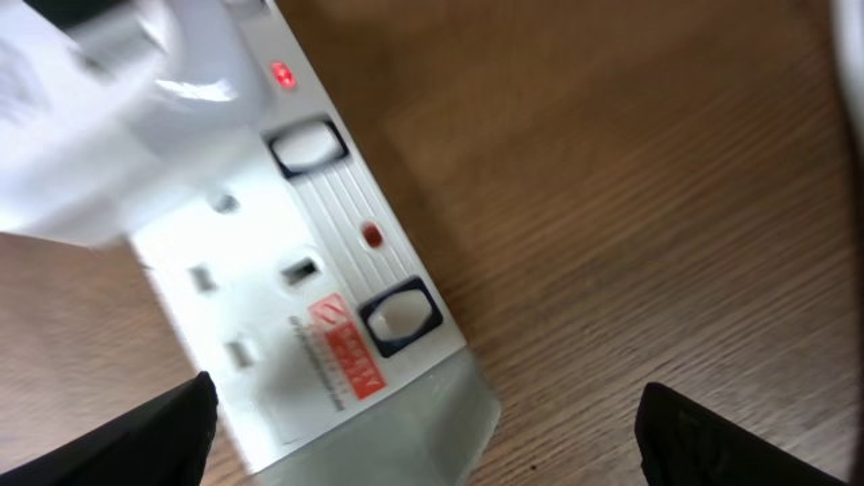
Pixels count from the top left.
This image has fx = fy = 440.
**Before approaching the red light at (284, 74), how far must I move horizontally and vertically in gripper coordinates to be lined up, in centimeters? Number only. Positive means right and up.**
(-4.2, 6.3)

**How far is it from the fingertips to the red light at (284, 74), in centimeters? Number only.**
9.9

